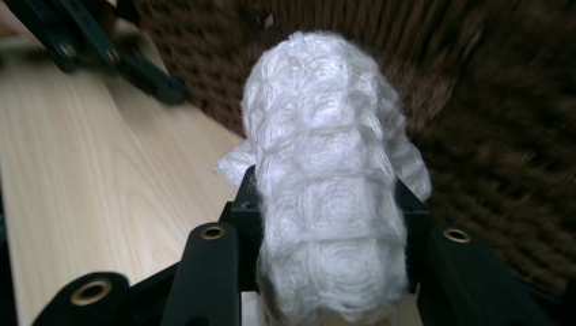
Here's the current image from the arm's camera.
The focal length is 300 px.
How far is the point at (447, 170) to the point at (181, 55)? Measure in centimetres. approx. 15 cm
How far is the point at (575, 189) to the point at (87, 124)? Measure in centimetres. approx. 26 cm
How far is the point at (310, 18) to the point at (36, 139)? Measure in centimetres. approx. 23 cm
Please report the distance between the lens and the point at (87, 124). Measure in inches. approx. 8 in
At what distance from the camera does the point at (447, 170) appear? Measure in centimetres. approx. 10 cm
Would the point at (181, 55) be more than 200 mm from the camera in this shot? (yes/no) no
